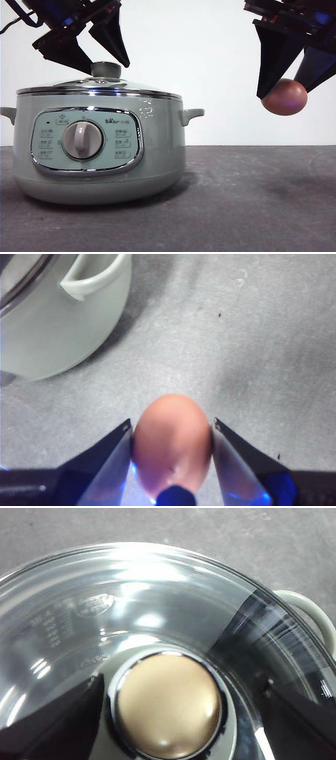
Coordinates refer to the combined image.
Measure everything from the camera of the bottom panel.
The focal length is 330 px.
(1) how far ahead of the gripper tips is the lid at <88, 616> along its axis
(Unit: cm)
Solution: 9.3
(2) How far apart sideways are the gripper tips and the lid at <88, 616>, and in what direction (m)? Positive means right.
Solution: -0.062
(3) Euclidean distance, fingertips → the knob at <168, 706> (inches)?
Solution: 0.6
